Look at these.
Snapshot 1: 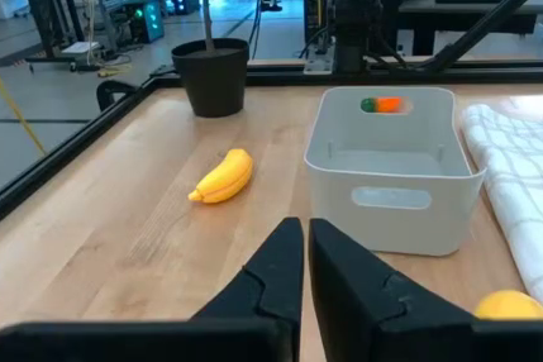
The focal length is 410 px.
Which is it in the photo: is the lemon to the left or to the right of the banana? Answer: right
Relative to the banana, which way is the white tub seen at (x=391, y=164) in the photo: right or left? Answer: right
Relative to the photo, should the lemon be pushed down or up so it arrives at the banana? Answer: up
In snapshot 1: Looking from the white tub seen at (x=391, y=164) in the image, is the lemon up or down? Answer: down
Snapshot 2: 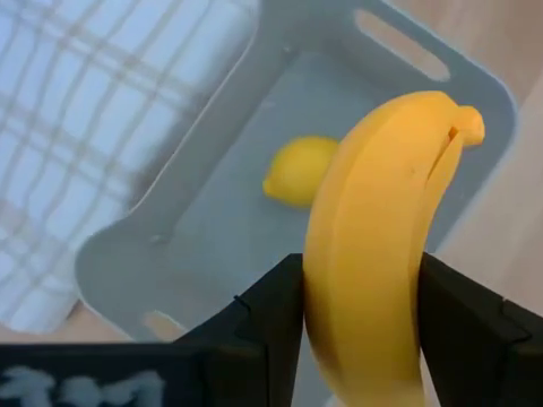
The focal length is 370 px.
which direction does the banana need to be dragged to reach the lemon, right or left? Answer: left
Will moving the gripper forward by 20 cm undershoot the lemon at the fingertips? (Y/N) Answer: N
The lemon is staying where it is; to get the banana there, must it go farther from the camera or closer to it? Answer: farther
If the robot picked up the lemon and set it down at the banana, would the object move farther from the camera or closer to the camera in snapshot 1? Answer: farther
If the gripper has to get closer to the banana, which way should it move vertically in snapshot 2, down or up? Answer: up
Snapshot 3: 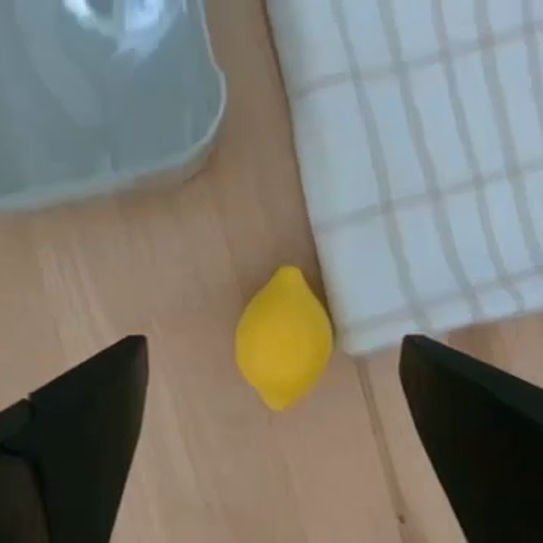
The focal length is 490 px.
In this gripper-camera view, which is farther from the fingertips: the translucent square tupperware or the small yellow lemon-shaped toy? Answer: translucent square tupperware
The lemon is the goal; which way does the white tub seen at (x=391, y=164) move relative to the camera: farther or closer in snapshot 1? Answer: closer
